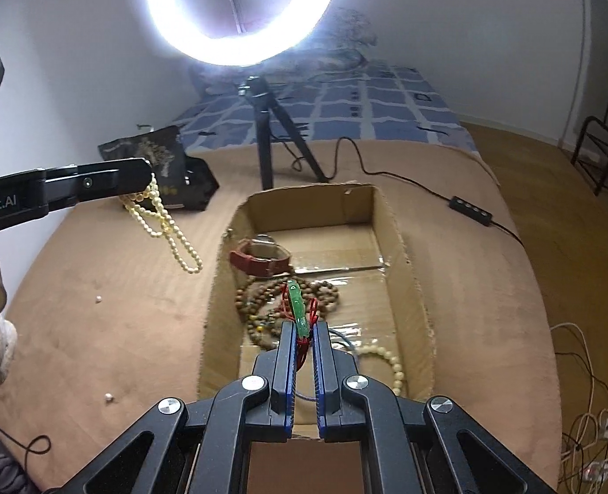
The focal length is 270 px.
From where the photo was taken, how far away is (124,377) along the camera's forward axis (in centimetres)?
24.2

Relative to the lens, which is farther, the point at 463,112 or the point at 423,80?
the point at 463,112

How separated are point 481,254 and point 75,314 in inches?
23.85

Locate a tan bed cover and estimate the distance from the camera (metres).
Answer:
(101,328), 0.291 metres

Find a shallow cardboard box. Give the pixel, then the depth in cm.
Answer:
(399, 249), 25.0 cm

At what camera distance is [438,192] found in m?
0.394

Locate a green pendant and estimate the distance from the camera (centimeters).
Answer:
[299, 310], 12.9 centimeters

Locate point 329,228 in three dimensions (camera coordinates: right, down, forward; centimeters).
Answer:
(3.3, -2.4, 35.6)

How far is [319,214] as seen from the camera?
1.147ft

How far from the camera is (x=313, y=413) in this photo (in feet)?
0.666

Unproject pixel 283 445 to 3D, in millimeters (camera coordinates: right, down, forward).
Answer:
(-18, 172, 192)

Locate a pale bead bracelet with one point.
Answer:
[392, 363]

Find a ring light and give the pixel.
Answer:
(243,18)

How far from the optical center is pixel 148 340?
0.276m

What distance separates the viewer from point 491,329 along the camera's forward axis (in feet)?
0.768

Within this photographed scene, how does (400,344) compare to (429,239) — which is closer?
(400,344)

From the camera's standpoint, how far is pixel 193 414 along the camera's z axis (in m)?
0.066

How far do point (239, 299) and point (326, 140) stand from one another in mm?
408

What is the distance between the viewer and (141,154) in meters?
0.384

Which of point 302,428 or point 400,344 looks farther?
point 400,344

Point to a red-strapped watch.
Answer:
(261, 257)

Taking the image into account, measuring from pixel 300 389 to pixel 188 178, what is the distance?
0.337 meters

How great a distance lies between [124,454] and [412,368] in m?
0.215
